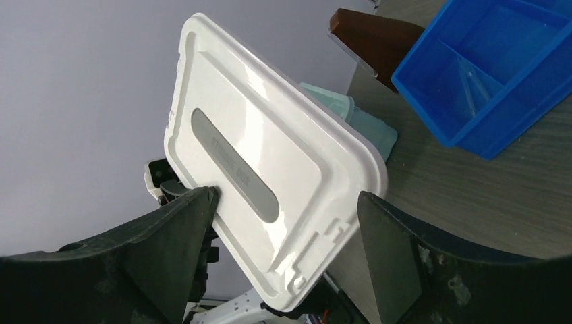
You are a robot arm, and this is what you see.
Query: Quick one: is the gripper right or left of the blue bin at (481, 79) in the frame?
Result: left
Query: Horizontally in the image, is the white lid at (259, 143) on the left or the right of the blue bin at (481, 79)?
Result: left
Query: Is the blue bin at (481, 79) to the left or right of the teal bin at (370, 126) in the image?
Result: right
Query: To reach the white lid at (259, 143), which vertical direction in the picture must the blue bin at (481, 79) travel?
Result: down
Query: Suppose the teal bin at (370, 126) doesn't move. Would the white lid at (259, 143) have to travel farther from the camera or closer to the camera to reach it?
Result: farther
